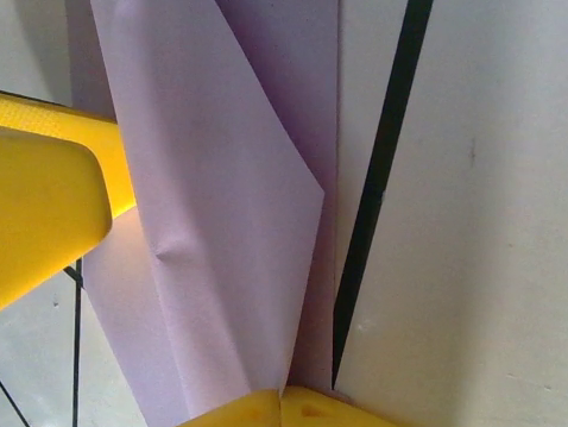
distance camera the surface at 382,372
Use centimeters. No need to be exact.
Answer:
8 cm
need distance the paper at 221,189 to the surface at 322,155
Use centimeters. No need to be exact.
Answer:
2 cm
The surface at 486,129 and the paper at 221,189: which of them is farther from the lens?
Answer:
the paper at 221,189
depth from camera for the surface at 38,202
Use centimeters. No need to be exact.
Answer:
6 cm
quick q: the surface at 322,155 under 20 cm from the cam?
Answer:
yes
When you look at this photo, can you tell me which of the two, the surface at 358,387 or the surface at 26,2, is positioned farther away from the camera that took it?
Answer:
the surface at 26,2
need distance the surface at 241,321 to the surface at 38,202
Use centimeters. No need to be exact.
Answer:
4 cm
Can you tell how far the surface at 241,321 is from the camera, in centimeters? No need to be exact.
Answer:
9 cm
